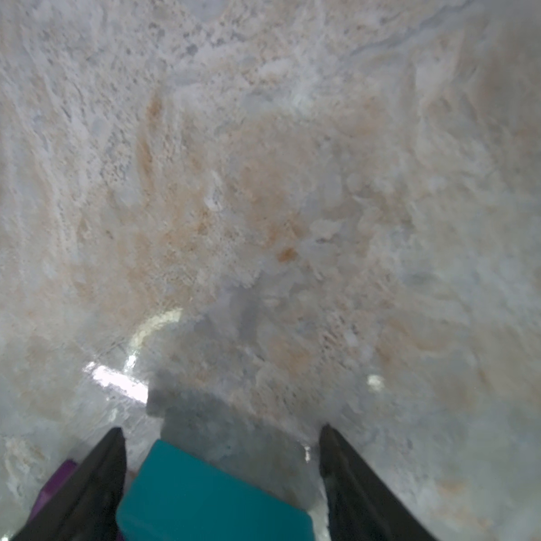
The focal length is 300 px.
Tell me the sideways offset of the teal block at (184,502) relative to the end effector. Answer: Approximately 1.3 centimeters to the left.
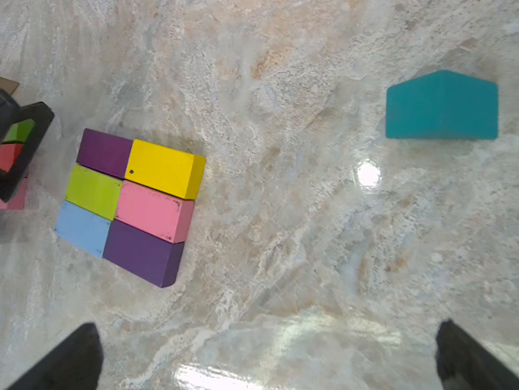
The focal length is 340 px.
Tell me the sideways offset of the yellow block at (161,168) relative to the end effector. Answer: Approximately 8.6 centimeters to the left.
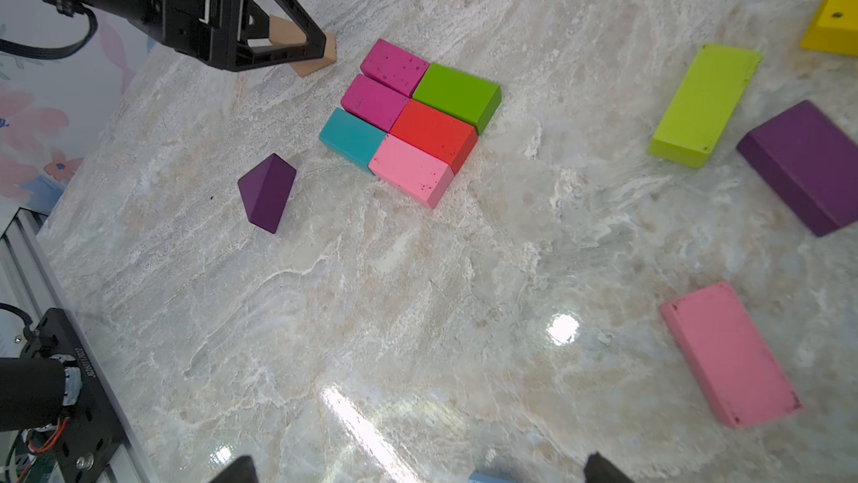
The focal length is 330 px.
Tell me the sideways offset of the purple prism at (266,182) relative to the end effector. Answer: Approximately 13.3 centimeters to the left.
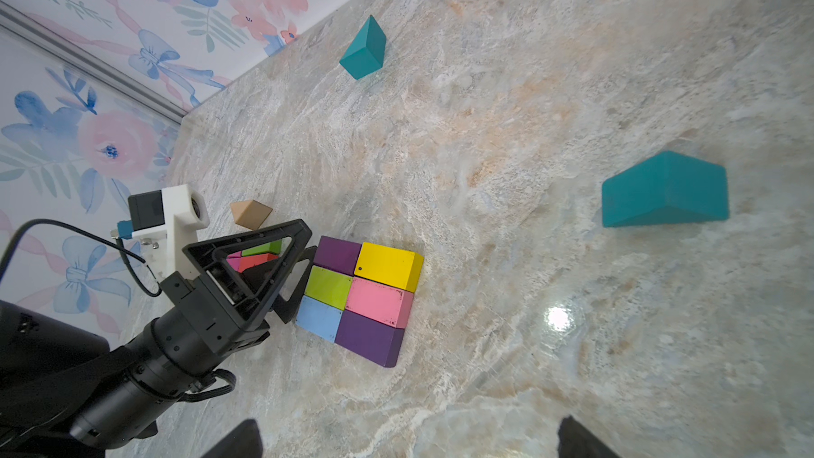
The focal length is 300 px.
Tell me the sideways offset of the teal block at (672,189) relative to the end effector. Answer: Approximately 13.4 centimeters to the right.
